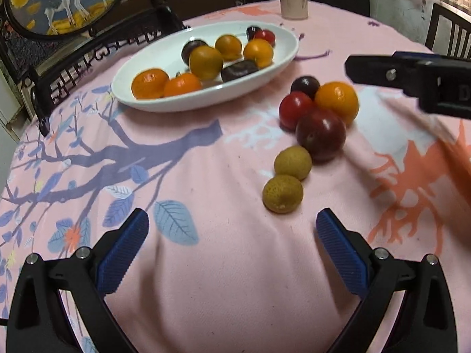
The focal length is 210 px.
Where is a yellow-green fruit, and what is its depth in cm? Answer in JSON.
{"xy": [283, 191], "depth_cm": 11.8}
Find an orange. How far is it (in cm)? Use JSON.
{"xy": [337, 96], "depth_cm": 14.6}
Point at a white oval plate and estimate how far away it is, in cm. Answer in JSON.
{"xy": [162, 53], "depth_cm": 31.7}
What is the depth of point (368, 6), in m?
1.02
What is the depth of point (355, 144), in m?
0.15
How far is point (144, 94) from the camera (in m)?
0.21
